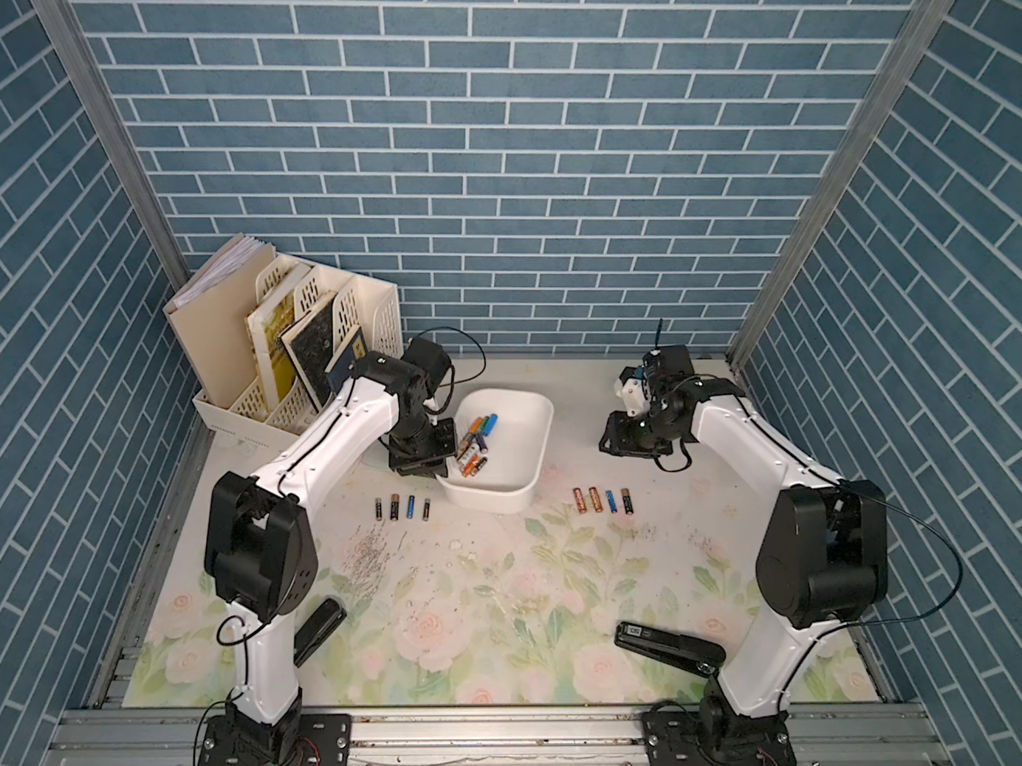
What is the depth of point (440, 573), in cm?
91.4
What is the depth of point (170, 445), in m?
1.077
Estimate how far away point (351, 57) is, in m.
0.807
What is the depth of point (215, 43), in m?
0.790
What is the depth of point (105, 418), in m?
0.866
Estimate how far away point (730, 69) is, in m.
0.819
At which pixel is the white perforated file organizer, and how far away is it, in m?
(273, 399), 1.056 m
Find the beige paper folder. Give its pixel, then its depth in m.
(210, 314), 0.912 m
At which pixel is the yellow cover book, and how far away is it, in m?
(265, 325), 0.916 m
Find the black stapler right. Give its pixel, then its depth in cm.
(704, 656), 79.4 cm
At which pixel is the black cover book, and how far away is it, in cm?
(309, 343), 99.5 cm
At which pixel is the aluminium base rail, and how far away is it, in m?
(86, 742), 0.762 m
